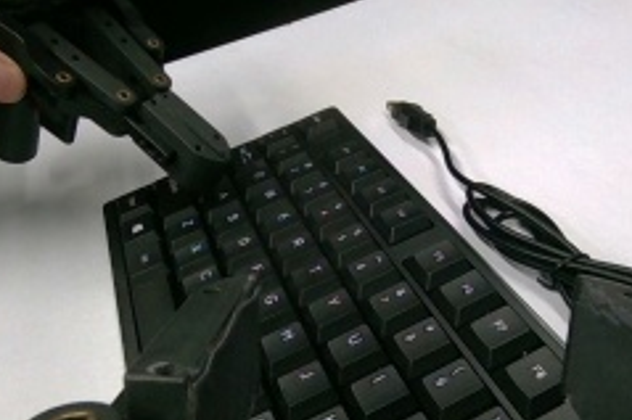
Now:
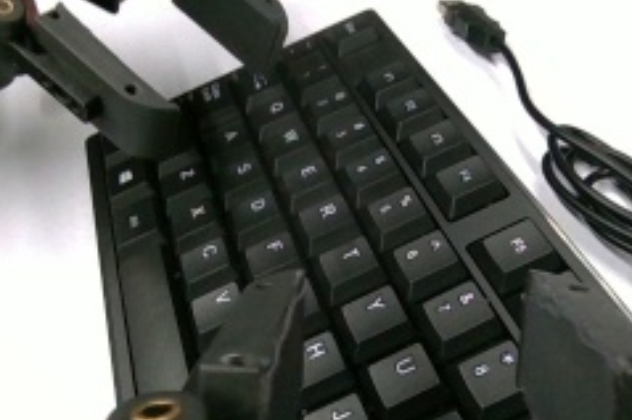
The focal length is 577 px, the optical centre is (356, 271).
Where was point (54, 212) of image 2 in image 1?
[76, 257]
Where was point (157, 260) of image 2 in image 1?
[164, 285]
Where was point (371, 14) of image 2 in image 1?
[333, 110]
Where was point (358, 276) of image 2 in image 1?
[320, 283]
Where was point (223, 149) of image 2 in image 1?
[217, 205]
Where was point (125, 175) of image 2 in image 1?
[137, 227]
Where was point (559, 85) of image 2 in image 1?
[478, 158]
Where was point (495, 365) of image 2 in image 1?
[421, 333]
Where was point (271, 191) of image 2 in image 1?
[254, 233]
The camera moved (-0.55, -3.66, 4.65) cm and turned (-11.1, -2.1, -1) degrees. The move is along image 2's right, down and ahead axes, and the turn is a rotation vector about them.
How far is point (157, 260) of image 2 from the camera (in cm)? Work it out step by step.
In image 1: (164, 285)
Lens distortion: small
With the camera's turn undone = (164, 285) rotated by (11.1, 2.1, 1) degrees = (185, 170)
Shift in y = 170 − 260 = -90 px
Pixels from centre = 170 − 271 = -101 px
Depth = (focal length × move down − pixels from centre × move ahead) ÷ shift = (577 × (-3.66) − (-101) × 4.65) ÷ (-90) = (-2111.82 − (-469.65)) ÷ (-90) = -1642.17 ÷ (-90) = 18.2 cm
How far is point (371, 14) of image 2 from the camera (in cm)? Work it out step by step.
In image 1: (333, 110)
Lens distortion: small
With the camera's turn undone = (333, 110) rotated by (11.1, 2.1, 1) degrees = (357, -19)
Shift in y = -19 − 14 = -33 px
Pixels from centre = -19 − 271 = -290 px
Depth = (focal length × move down − pixels from centre × move ahead) ÷ shift = (577 × (-3.66) − (-290) × 4.65) ÷ (-33) = (-2111.82 − (-1348.5)) ÷ (-33) = -763.32 ÷ (-33) = 23.1 cm
